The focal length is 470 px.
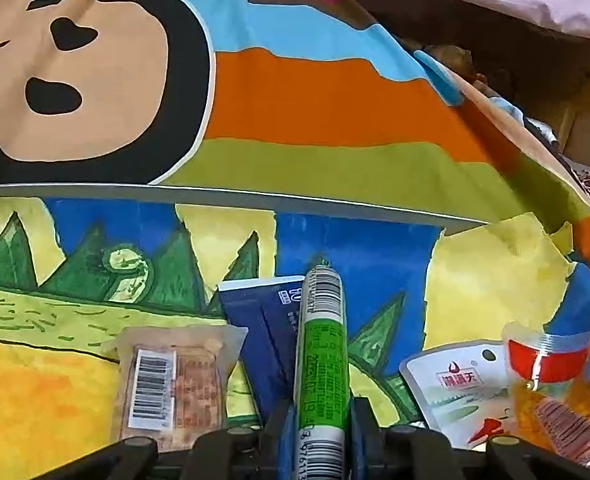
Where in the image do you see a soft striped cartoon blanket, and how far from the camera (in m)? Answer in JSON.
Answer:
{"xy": [331, 97], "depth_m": 0.351}

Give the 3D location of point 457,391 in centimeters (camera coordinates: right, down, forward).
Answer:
(7.1, 6.6, 18.9)

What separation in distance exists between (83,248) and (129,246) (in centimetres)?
2.6

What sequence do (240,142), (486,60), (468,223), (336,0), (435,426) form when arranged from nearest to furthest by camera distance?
(435,426), (468,223), (240,142), (336,0), (486,60)

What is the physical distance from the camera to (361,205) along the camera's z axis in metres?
0.259

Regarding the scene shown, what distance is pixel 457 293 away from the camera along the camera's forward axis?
0.255 meters

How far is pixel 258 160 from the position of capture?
12.23 inches

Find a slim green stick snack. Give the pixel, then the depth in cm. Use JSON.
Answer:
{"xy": [322, 389], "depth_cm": 13.5}

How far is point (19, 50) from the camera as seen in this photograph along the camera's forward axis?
285mm

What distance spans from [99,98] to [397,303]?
24.5 centimetres

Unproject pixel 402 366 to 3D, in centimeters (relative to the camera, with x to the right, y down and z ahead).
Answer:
(5.0, 5.8, 20.7)

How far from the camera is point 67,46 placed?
1.027 ft

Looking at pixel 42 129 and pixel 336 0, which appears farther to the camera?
pixel 336 0

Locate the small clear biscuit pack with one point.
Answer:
(172, 383)

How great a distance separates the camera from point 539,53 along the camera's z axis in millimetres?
589

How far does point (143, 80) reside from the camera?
0.324 m

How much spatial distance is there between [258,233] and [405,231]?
85mm

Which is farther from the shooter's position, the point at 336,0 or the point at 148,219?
the point at 336,0

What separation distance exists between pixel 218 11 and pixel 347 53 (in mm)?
120

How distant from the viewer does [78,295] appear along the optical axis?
212mm

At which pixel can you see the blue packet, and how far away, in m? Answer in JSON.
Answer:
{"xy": [264, 326], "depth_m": 0.209}
